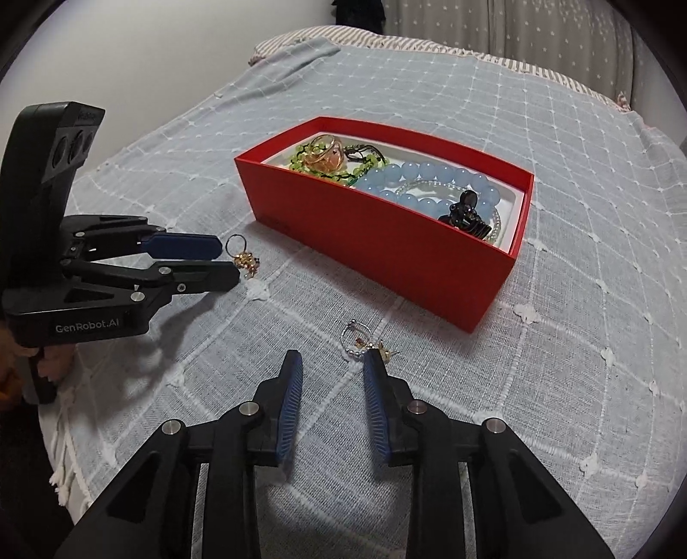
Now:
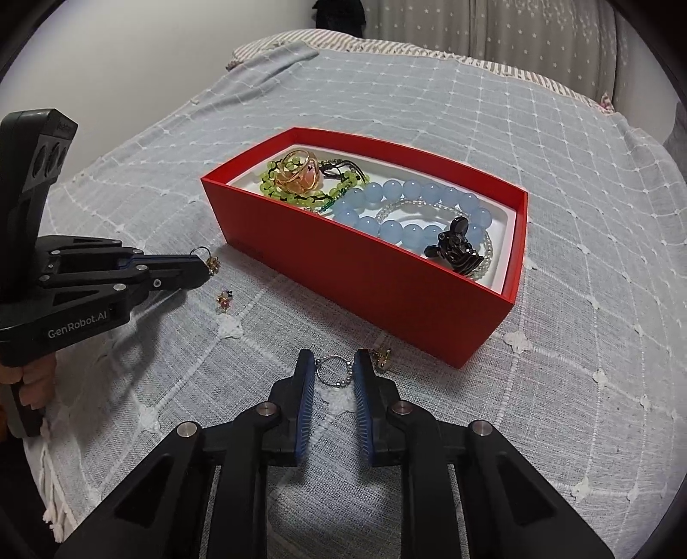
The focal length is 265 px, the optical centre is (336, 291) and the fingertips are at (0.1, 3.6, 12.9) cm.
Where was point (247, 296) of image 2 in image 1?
[275, 264]
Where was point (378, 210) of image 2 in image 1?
[396, 188]
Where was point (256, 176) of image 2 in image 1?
[284, 159]
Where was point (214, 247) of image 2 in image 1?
[243, 224]
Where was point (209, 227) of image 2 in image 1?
[238, 206]
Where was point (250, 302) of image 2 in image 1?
[278, 270]
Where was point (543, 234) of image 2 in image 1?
[555, 221]
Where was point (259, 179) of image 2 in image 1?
[288, 161]
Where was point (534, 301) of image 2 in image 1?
[543, 279]
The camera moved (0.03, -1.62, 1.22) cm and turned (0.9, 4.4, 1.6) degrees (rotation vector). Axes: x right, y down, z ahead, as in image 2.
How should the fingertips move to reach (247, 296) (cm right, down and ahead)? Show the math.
Same point in image 1: (275, 264)
Lens distortion: small
Corrected for the turn = (275, 264) rotated by (-0.9, -4.4, -1.6) degrees = (253, 270)
Shift in y = 270 - 296 = -26 px
Pixels from centre = 270 - 291 = -21 px
Depth = (focal length × move down - pixels from centre × move ahead) / shift = (265 × (-1.62) - (-21) × 1.22) / (-26) = (-429.3 - (-25.62)) / (-26) = -403.68 / (-26) = 15.5 cm
Right of the camera ≈ -5.4 cm
Down from the camera ≈ 0.3 cm
From the fingertips = (right, down, depth) - fingertips = (-5.4, 0.3, 15.5) - (0.1, 3.6, 12.9) = (-5.5, -3.3, 2.6) cm
If I closed now, would that point be between the fingertips? no
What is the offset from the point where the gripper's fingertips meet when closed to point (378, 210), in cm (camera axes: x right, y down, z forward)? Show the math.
Same point in image 1: (396, 188)
Lens distortion: too large to triangulate
Depth by eye ≈ 13.5 cm
Right of the camera ≈ 2.2 cm
Down from the camera ≈ -4.3 cm
From the fingertips = (right, down, depth) - fingertips = (2.2, -4.3, 13.5) - (0.1, 3.6, 12.9) = (2.1, -7.9, 0.6) cm
If I closed now, would that point be between the fingertips? no
